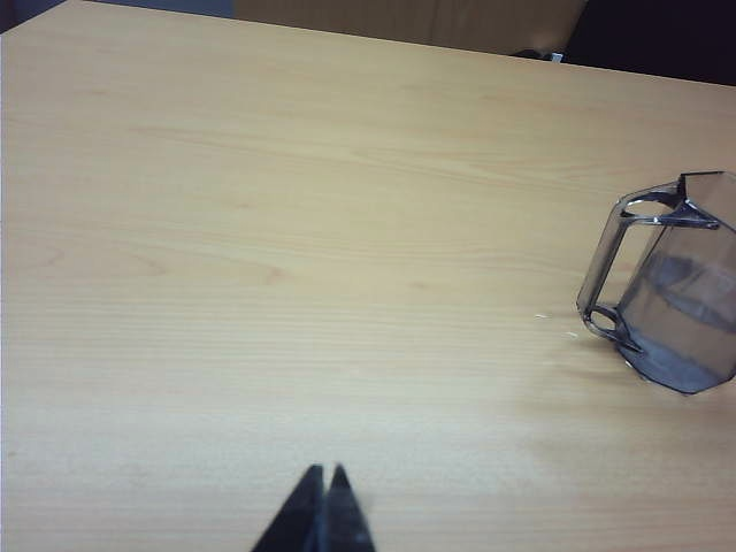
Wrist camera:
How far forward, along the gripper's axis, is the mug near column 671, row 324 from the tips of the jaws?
0.164 m.
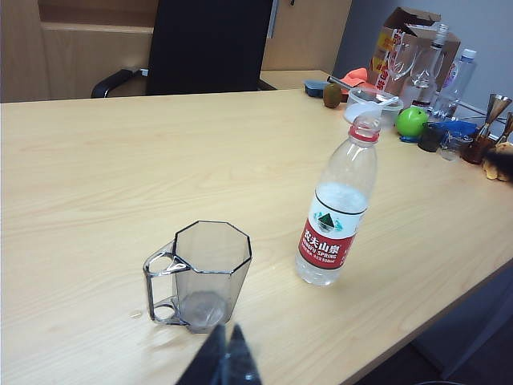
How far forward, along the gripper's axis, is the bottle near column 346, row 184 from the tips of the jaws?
0.294 m.
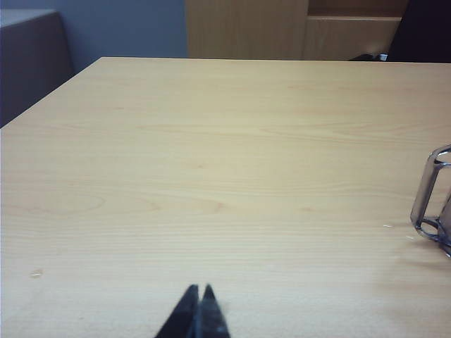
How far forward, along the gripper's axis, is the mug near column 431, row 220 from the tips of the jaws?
0.173 m.
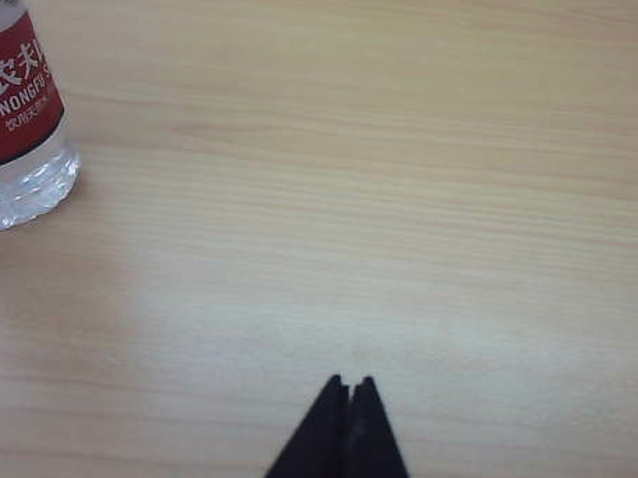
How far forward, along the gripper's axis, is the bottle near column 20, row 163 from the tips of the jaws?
0.154 m.
